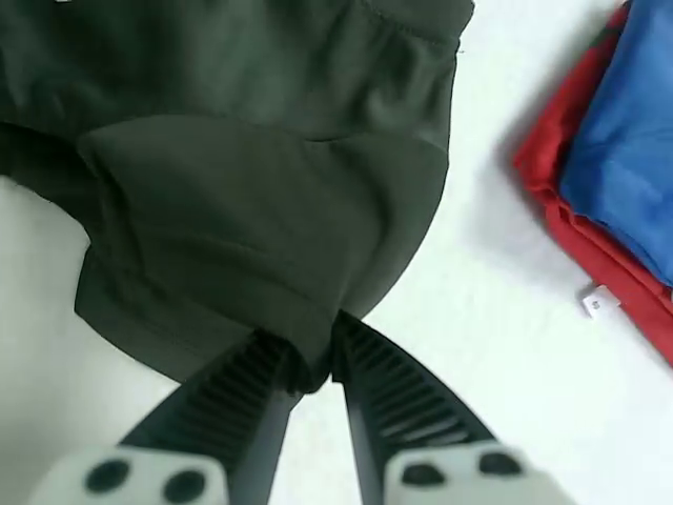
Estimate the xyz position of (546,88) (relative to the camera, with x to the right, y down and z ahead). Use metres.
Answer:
(0.109, -0.090, 0.260)

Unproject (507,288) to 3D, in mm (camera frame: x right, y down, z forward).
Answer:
(85, 19, 252)

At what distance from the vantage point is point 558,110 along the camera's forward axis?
9.48 inches

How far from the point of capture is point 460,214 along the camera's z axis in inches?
9.84

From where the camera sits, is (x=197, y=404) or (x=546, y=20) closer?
(x=197, y=404)

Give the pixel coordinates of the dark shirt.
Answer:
(252, 201)

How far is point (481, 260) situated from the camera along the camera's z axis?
25.1 cm

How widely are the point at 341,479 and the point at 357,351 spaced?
0.492 ft

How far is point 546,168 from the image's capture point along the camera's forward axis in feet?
0.750

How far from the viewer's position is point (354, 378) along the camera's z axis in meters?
0.103

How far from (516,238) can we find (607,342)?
0.076m

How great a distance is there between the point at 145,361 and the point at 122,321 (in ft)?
0.068

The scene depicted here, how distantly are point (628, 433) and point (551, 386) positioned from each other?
53mm

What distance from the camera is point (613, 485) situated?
0.845ft

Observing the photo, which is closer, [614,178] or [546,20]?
[614,178]

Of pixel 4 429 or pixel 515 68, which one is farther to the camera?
pixel 515 68

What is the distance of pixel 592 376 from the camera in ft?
0.845

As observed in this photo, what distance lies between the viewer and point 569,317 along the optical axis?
25.7 cm
